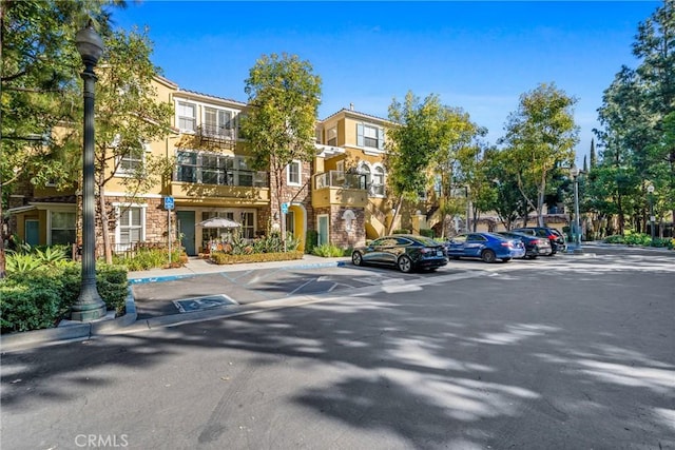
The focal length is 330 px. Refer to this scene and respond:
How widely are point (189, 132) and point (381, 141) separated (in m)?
12.7

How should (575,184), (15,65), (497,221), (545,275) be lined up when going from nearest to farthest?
(15,65) → (545,275) → (575,184) → (497,221)

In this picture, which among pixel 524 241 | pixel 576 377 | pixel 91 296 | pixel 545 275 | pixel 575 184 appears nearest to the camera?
pixel 576 377

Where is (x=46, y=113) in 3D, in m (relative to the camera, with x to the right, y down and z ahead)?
(-7.14, -2.75, 8.10)

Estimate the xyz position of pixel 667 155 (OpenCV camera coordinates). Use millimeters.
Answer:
(26110, -5514, 26125)

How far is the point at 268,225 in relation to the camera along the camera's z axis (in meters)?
19.5

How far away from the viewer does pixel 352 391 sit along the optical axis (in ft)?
11.7

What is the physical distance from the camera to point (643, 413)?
10.2 feet

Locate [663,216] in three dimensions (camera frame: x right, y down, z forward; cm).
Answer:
(3387, -88, 3422)

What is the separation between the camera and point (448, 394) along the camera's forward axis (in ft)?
11.4

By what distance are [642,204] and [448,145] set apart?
26.0m

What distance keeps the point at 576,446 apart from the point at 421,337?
2717mm

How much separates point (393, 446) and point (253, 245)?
15061 millimetres

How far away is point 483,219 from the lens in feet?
153

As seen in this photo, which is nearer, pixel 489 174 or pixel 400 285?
pixel 400 285

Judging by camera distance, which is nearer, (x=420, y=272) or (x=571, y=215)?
(x=420, y=272)

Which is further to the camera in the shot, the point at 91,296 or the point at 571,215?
the point at 571,215

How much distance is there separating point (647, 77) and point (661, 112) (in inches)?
151

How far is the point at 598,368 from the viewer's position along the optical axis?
412 centimetres

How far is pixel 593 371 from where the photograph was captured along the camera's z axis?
4.02 m

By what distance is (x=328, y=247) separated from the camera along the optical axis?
18797mm

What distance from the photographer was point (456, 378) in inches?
151

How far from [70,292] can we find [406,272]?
10.1 metres
